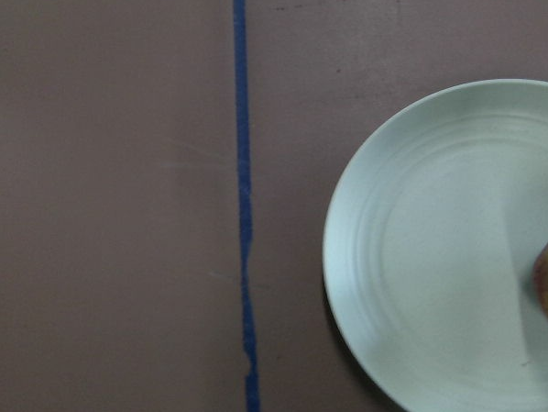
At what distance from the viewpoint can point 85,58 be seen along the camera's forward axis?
367 millimetres

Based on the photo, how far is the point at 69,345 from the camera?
1.097 feet

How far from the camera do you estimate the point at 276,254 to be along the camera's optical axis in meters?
0.31

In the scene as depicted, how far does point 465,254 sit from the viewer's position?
283mm

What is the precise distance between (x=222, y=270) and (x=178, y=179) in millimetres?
80

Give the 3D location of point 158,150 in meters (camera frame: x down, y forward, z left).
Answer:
(-0.044, 0.343, 0.093)

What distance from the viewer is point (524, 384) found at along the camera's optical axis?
0.27 m

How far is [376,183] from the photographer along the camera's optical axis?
29.0cm

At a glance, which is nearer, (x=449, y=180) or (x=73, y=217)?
(x=449, y=180)

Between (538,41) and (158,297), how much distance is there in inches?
13.22

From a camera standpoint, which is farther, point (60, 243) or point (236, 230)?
point (60, 243)

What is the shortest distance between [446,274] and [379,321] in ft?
0.18

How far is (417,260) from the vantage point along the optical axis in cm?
28.7

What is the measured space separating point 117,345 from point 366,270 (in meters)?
0.20

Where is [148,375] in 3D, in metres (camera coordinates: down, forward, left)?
(0.128, 0.319, 0.094)

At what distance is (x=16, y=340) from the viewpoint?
34.3 cm

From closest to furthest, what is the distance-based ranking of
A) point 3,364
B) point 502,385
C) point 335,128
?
point 502,385 → point 335,128 → point 3,364

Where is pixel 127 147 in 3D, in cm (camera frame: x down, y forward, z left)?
(-4.8, 34.8, 11.9)

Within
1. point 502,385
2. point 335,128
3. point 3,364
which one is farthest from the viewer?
point 3,364

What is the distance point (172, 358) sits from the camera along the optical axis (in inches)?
12.52

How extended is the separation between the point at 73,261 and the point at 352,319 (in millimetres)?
225

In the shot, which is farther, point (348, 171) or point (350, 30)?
point (350, 30)

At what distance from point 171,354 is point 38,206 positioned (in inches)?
6.63
